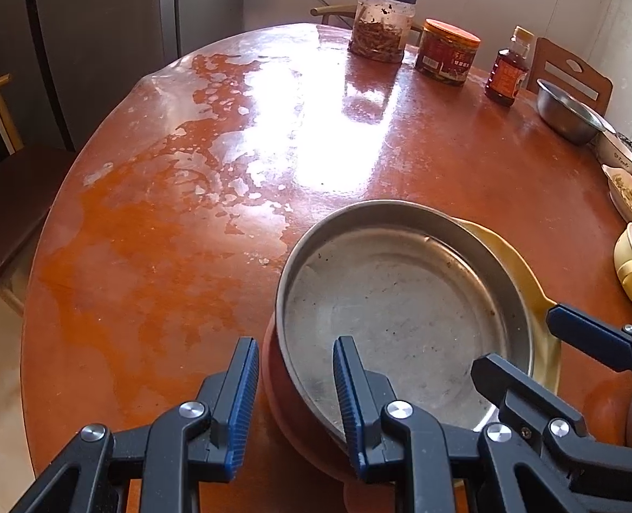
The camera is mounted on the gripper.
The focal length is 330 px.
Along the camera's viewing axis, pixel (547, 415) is 8.2 centimeters out.
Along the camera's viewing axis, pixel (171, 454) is 5.9 centimeters out.
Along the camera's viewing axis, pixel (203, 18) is 78.2 centimeters out.
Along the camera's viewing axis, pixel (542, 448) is 7.2 centimeters out.
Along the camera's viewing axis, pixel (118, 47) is 63.5 centimeters out.
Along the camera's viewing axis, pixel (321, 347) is 14.9 centimeters out.
